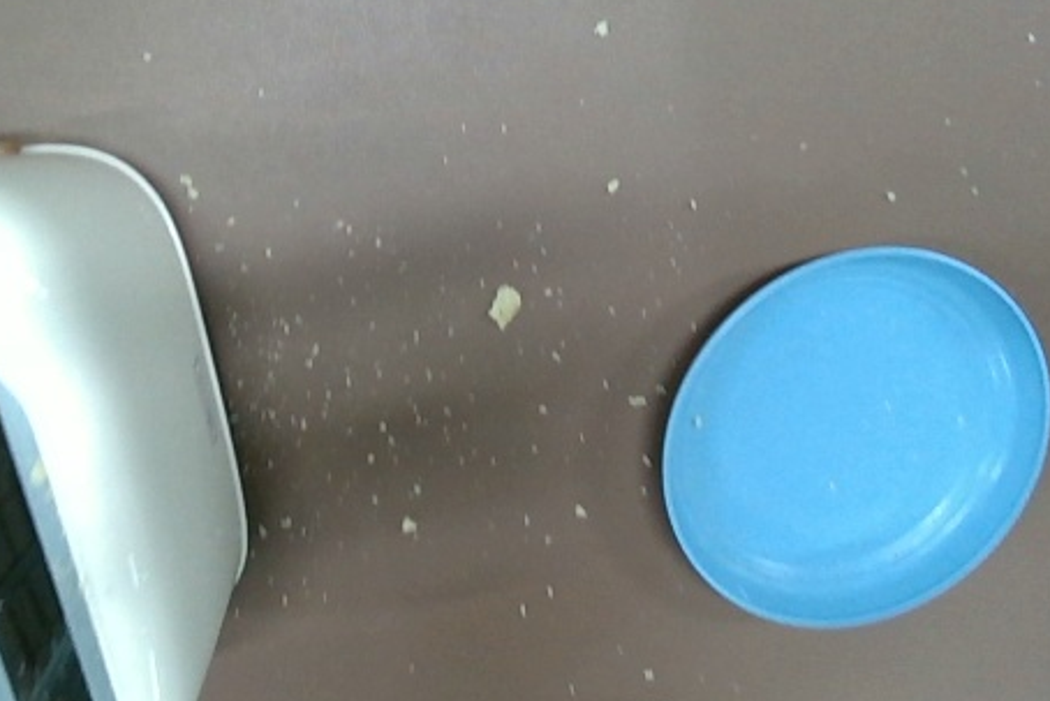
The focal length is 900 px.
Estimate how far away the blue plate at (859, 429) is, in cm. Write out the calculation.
True span: about 20.0 cm
Opposite edges: (710, 583), (1003, 290)
Span in pixels = sqrt((1003 - 710)^2 + (583 - 290)^2) = 414 px
Depth = focal length * true span / span in pixels = 900 * 20.0 / 414 = 43.5 cm
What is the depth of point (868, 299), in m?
0.436
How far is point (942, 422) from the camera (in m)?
0.460
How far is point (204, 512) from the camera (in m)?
0.360
